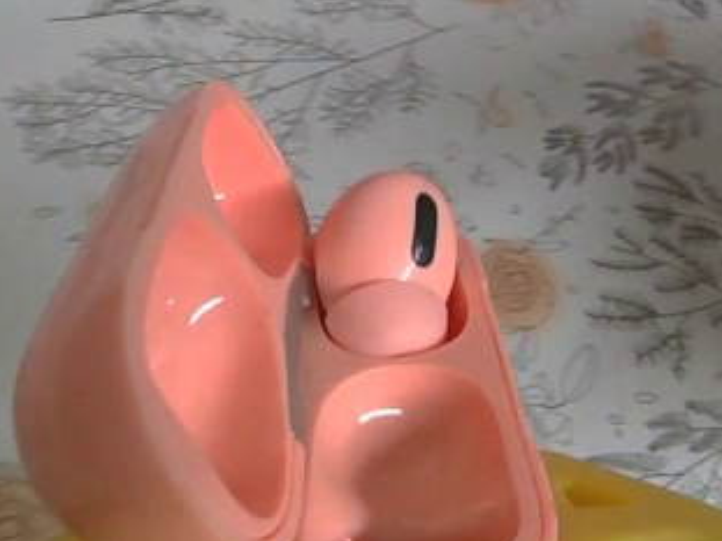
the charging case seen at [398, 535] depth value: 7.3 centimeters
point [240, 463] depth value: 6.6 centimeters
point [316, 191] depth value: 26.1 centimeters
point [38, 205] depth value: 23.3 centimeters
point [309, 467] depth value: 7.3 centimeters
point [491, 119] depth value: 29.7 centimeters
